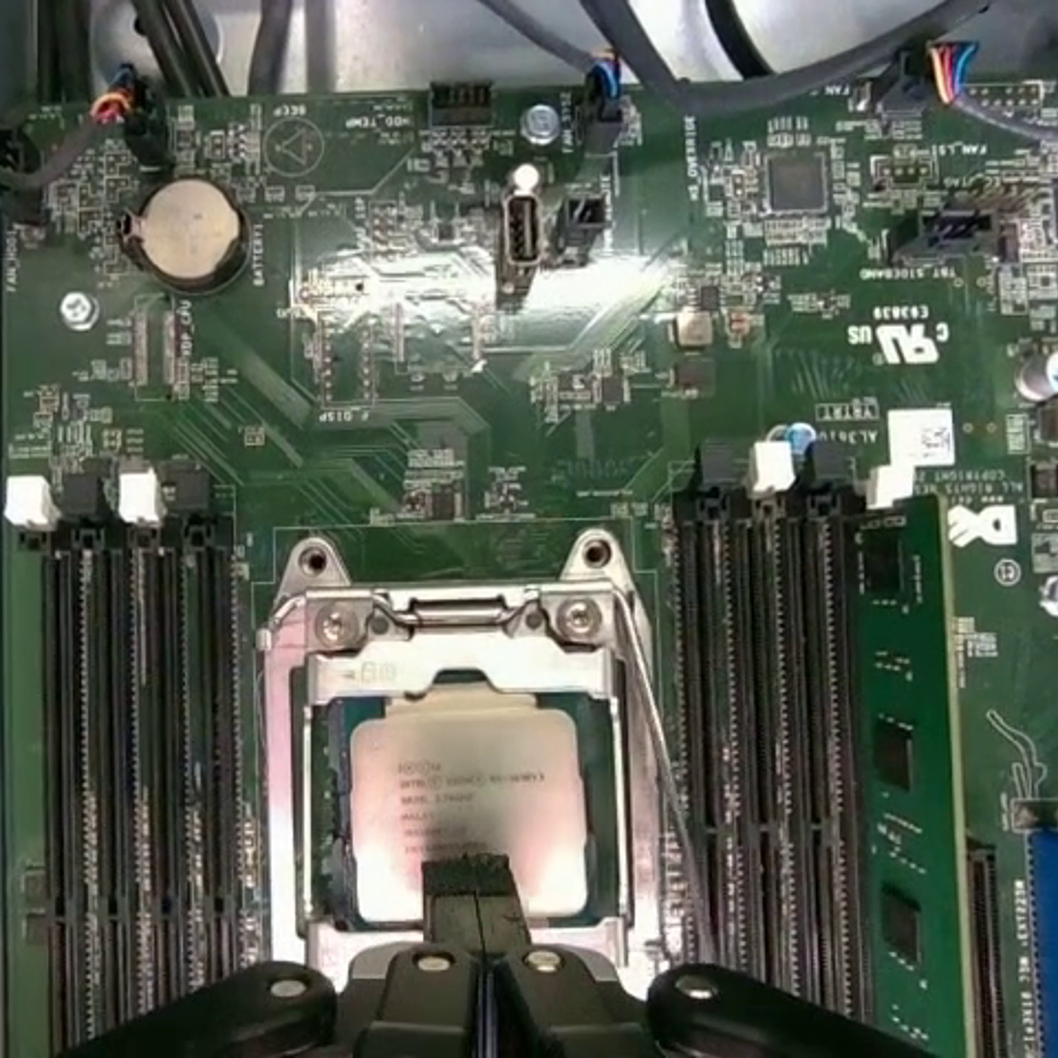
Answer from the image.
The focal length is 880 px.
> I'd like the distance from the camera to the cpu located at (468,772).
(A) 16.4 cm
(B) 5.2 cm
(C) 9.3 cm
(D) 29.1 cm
A
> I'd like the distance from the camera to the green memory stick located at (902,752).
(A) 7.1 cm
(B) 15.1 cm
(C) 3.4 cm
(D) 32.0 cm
B
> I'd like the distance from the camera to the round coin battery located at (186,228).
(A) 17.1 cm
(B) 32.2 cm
A
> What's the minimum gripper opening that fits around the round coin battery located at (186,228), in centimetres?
2.3 cm
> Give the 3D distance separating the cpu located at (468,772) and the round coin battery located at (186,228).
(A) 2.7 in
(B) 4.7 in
B
